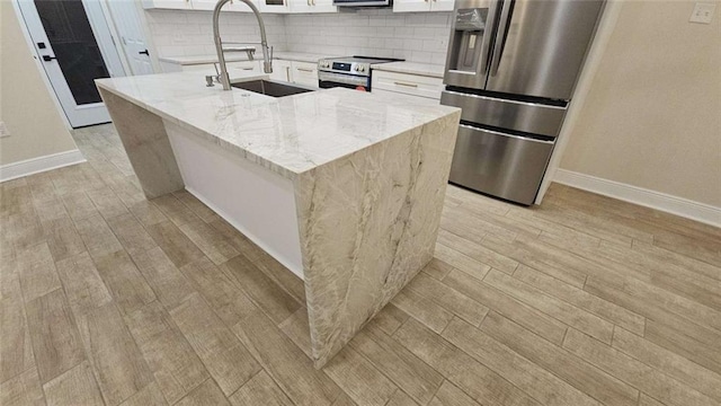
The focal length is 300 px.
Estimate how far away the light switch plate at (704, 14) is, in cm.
188.9
